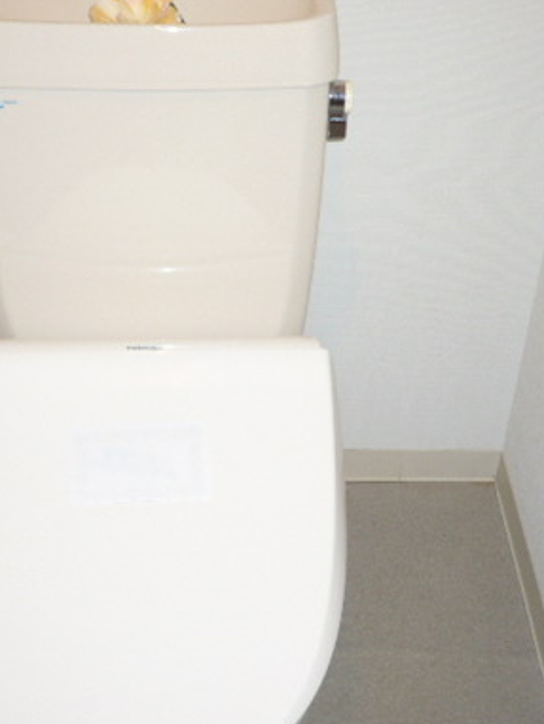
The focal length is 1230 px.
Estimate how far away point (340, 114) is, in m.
1.381
